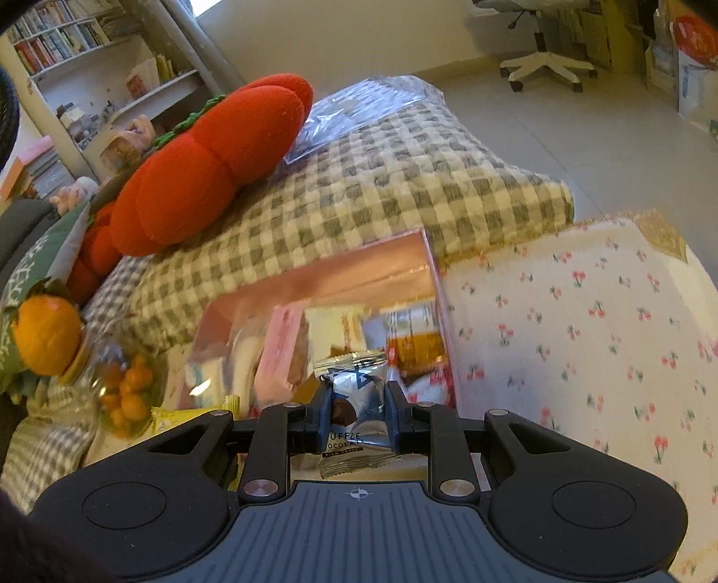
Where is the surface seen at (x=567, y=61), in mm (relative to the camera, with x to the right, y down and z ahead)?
(1037, -1243, 1077)

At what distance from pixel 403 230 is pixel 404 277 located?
0.150ft

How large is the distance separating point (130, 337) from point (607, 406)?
51.8 cm

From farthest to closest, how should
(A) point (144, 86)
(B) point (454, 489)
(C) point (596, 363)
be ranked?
(A) point (144, 86) → (C) point (596, 363) → (B) point (454, 489)

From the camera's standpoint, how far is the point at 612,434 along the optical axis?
0.163 metres

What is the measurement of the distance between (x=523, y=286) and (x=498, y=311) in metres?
0.034

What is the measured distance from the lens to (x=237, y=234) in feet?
1.224

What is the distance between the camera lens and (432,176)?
1.001 feet

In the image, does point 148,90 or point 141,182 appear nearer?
point 141,182

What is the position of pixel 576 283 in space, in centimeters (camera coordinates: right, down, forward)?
(18.3, -2.2, 24.1)

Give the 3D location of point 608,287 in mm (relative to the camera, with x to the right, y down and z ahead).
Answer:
(208, -19, 224)

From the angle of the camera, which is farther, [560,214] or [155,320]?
[155,320]

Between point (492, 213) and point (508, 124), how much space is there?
1.122 m

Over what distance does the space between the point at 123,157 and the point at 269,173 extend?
57.5cm

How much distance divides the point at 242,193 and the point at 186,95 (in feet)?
4.960

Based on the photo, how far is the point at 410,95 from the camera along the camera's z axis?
0.454 meters

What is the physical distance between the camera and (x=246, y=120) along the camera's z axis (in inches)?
12.66

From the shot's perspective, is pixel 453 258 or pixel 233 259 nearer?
pixel 453 258

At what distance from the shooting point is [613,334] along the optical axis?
0.660 feet

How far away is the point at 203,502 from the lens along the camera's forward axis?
0.049m

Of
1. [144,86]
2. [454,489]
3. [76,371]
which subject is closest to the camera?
[454,489]

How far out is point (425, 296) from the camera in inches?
11.53

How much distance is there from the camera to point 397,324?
271mm
